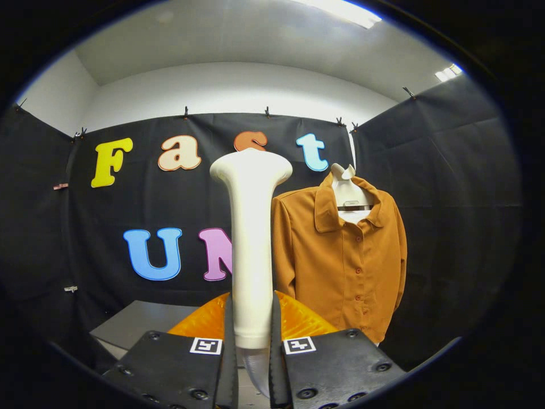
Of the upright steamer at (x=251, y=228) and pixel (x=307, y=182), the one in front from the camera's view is the upright steamer at (x=251, y=228).
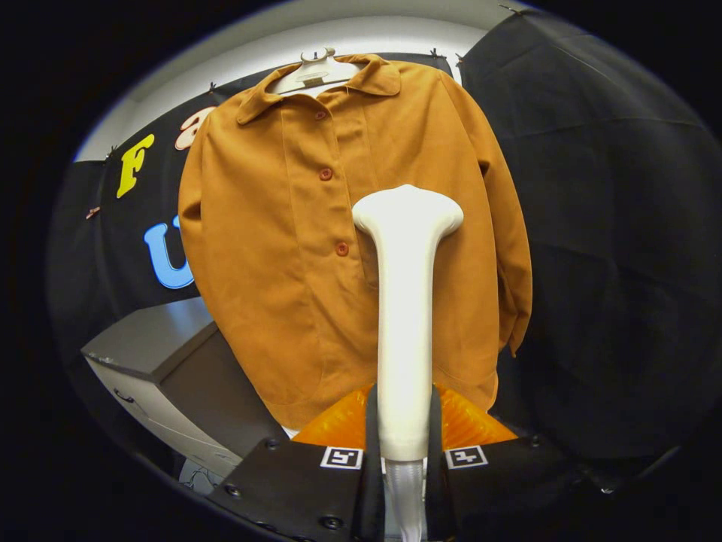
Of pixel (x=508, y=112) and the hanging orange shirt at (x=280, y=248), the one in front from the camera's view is the hanging orange shirt at (x=280, y=248).
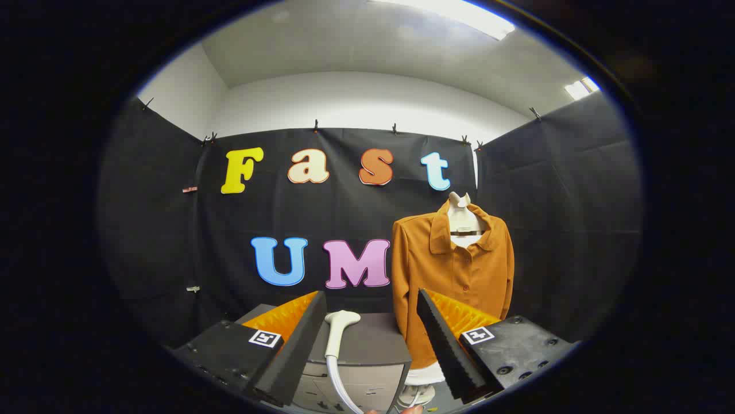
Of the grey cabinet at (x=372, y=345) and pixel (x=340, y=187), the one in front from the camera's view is the grey cabinet at (x=372, y=345).
